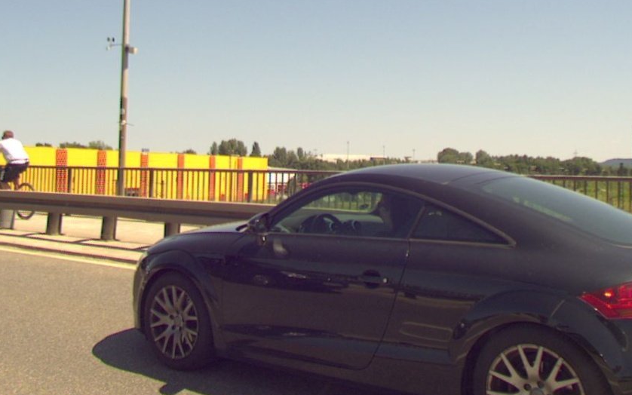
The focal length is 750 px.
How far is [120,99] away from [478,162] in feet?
39.3

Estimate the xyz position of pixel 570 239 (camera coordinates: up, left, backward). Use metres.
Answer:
(-0.22, -1.44, -4.31)

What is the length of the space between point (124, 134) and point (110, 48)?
184 centimetres

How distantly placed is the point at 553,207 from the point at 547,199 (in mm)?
50

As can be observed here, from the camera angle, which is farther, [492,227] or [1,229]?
[1,229]

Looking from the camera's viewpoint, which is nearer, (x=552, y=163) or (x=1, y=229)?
(x=552, y=163)

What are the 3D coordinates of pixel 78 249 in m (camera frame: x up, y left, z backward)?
(-0.69, 3.29, -10.41)

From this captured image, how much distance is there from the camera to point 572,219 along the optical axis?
3.56 metres

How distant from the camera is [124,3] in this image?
1515cm

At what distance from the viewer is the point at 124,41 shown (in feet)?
49.7

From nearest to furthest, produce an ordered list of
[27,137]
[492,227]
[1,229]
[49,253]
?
1. [492,227]
2. [49,253]
3. [1,229]
4. [27,137]

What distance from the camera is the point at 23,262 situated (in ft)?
32.1

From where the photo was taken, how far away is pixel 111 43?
15.5 meters

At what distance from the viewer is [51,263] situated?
31.8ft

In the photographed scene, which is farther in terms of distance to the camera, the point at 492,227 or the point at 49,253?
the point at 49,253

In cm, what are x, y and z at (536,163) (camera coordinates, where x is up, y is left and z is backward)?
(19, -124, -427)

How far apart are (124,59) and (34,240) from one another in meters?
5.07

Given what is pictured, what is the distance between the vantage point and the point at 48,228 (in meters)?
13.2

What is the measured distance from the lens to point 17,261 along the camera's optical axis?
9.84 metres

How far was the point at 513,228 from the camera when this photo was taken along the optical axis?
3837 mm

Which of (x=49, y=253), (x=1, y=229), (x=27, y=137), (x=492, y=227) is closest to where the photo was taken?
(x=492, y=227)

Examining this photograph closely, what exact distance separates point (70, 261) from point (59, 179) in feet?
21.8

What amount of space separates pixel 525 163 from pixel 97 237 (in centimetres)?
859
